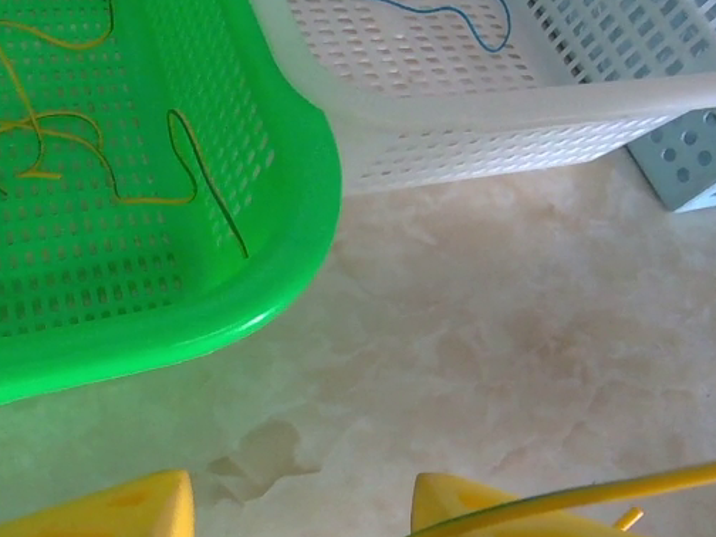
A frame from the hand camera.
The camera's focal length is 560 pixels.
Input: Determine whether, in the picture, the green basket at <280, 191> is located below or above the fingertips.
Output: In the picture, the green basket at <280, 191> is above the fingertips.
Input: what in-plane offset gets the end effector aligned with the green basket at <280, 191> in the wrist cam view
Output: Shift it 0.3 inches left and 0.9 inches up.
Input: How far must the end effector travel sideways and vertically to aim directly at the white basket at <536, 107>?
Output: Correction is 3.3 inches right and 1.8 inches up.
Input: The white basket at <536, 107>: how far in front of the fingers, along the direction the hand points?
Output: Approx. 5.6 inches.
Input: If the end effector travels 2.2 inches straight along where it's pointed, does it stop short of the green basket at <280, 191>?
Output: Yes.
